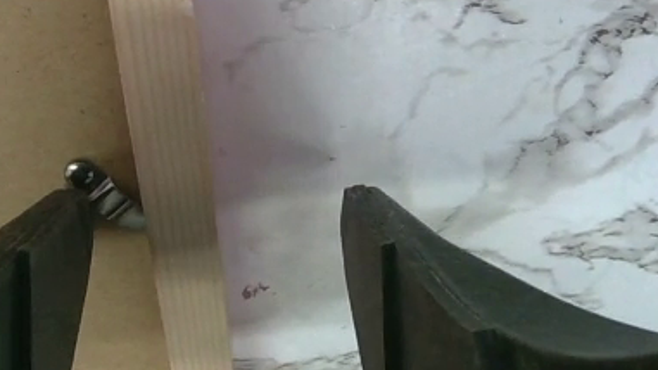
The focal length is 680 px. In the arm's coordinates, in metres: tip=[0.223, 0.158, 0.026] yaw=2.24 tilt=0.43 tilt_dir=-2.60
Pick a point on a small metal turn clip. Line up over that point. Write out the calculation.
Small metal turn clip: pixel (120, 208)
Spot straight below the gripper: (216, 203)
Error right in the picture ≈ -0.022 m
Error up in the picture ≈ -0.005 m
Picture right, in the arm's axes = (cos(yaw), sin(yaw)) = (cos(2.24), sin(2.24)) = (-0.620, 0.784)
Picture up, in the arm's axes = (-sin(yaw), cos(yaw)) = (-0.784, -0.620)
Move = error right * picture right + error up * picture up = -0.022 * (-0.620, 0.784) + (-0.005) * (-0.784, -0.620) = (0.018, -0.014) m
Target = tip + move = (0.223, 0.158) + (0.018, -0.014) = (0.241, 0.144) m
Length of the move = sqrt(0.018^2 + (-0.014)^2) = 0.023 m
Already lined up (within 0.02 m)? 0.023 >= 0.02, so no
